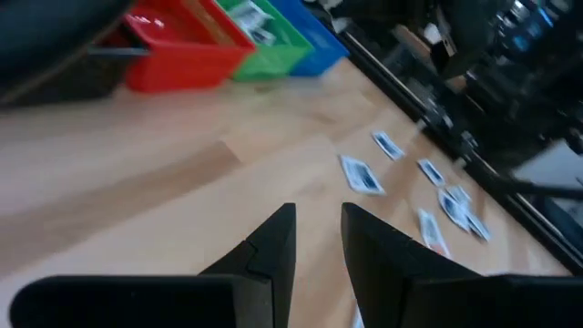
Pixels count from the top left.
Operator: what's the forward distance to the black bin at (87, 80) from the fingertips along the gripper's axis
In inches, please. Answer in a sentence.
Robot: Along where the gripper points, the separation between its tips and the black bin at (87, 80) is 3.7 inches.
Operator: I need the distance from the fingertips to the red bin at (201, 46). In inches, please. Answer in a sentence.
Robot: From the end effector fingertips to the red bin at (201, 46) it is 7.1 inches.
Operator: From the tips of the fingers, how far forward along the approach axis is the green bin at (270, 64)? In inches, please. Answer in a sentence.
Robot: Ignoring sideways offset, the green bin at (270, 64) is ahead of the fingertips along the approach axis by 10.2 inches.
Operator: From the fingertips, how far forward (along the gripper axis) is the blue bin at (331, 51)? In inches, please. Answer in a sentence.
Robot: In the gripper's forward direction, the gap from the tips to the blue bin at (331, 51) measures 13.6 inches.
Operator: Gripper needs to face the black bin at (87, 80). What's the shift across and up/down? In inches, please. Answer in a sentence.
Robot: The in-plane displacement between the gripper axis and the black bin at (87, 80) amounts to 5.5 inches left and 1.7 inches up.
Operator: what correction lines the end effector up with the green bin at (270, 64)? horizontal and vertical
In inches, please. Answer in a sentence.
Robot: Pointing the fingers straight at the green bin at (270, 64) calls for a shift of 1.5 inches left and 2.0 inches up.
Operator: Quick one: lateral offset from the jaws to the blue bin at (331, 51)? In inches, please. Answer in a sentence.
Robot: The left/right gap between the gripper fingers and the blue bin at (331, 51) measures 1.6 inches right.
